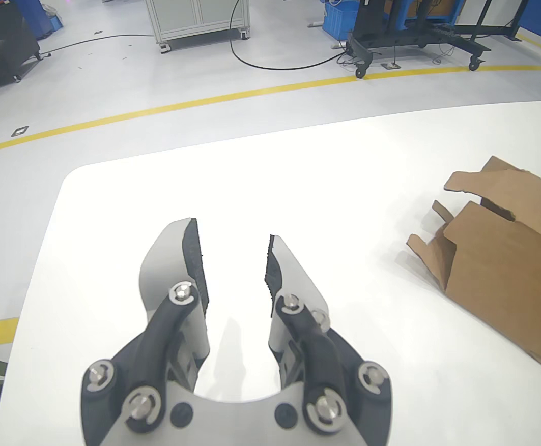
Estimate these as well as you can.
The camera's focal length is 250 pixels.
<question>For this image, determine the depth of the spot at (398, 25). Answer in a sentence.</question>
<answer>The distance from the camera to the spot at (398, 25) is 7.4 ft.</answer>
<question>how far the spot at (60, 283) from the spot at (232, 158)
Reply in plain English.</question>
<answer>Straight-line distance, the spot at (60, 283) to the spot at (232, 158): 0.9 ft.</answer>
<question>How far away from the viewer does the spot at (232, 158) sit? Answer in a sentence.</question>
<answer>The distance from the camera to the spot at (232, 158) comes out to 1.2 ft.</answer>
